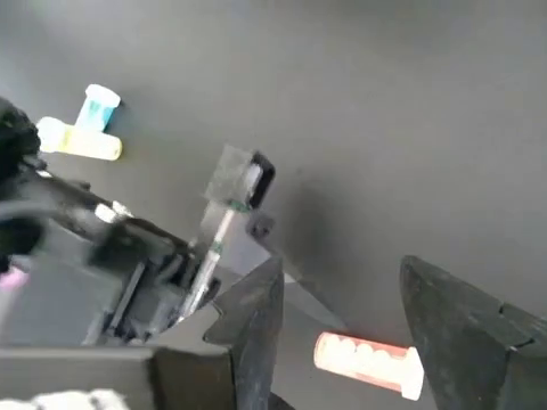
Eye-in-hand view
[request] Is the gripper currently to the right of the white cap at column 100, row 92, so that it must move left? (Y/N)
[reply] Y.
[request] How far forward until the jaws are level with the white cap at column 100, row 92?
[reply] About 24.5 centimeters.
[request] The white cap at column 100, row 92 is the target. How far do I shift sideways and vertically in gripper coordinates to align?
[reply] 19.4 centimeters left; 3.7 centimeters up.
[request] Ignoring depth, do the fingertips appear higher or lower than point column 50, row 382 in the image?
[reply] Higher.
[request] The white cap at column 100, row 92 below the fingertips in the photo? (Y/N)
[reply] N.
